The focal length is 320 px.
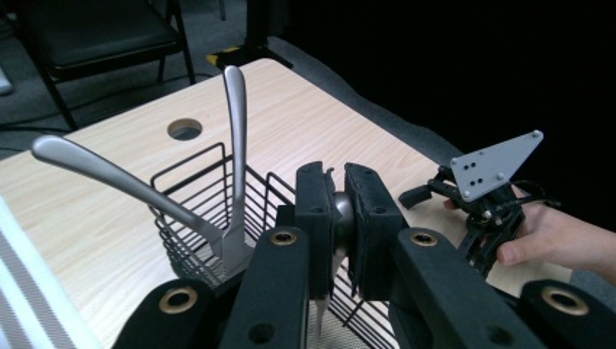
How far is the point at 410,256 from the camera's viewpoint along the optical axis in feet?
0.216

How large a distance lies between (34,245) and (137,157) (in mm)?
145

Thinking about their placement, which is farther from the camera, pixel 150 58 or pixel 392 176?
pixel 150 58

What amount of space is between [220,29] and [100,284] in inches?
77.59

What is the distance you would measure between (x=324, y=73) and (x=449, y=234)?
135.4 centimetres

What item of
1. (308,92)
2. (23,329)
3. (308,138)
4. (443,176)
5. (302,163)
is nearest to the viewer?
(23,329)

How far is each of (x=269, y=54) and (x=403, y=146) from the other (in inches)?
53.29

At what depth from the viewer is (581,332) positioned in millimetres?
49

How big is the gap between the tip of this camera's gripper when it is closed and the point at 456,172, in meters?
0.247

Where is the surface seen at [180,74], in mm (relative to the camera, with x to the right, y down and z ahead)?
(-643, -504, 1586)

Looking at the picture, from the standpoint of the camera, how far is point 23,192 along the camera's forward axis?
1.182 ft

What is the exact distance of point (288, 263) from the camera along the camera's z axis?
0.062 metres

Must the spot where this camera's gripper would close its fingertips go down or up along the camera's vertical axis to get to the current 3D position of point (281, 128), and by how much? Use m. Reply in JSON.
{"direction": "up", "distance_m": 0.080}

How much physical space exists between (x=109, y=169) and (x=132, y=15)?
3.706 feet

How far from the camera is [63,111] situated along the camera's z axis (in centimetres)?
96.5

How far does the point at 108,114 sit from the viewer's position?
1.335 metres

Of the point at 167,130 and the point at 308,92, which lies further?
the point at 308,92

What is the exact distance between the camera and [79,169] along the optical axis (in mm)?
195

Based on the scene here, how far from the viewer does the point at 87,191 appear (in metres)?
0.374

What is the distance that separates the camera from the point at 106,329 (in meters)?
0.283

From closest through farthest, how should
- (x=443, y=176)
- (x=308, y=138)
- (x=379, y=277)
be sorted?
1. (x=379, y=277)
2. (x=443, y=176)
3. (x=308, y=138)

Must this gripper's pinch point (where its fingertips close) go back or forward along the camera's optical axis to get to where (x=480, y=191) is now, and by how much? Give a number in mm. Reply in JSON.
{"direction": "forward", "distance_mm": 180}

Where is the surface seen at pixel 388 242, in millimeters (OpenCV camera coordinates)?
(21, 17, 80)

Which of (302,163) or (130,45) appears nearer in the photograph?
(302,163)

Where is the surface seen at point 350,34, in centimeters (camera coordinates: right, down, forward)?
(18.8, -61.9, 138.5)

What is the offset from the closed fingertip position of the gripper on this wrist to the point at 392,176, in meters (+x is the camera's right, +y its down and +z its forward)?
(0.114, -0.005, 0.348)

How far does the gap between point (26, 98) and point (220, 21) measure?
3.775 feet
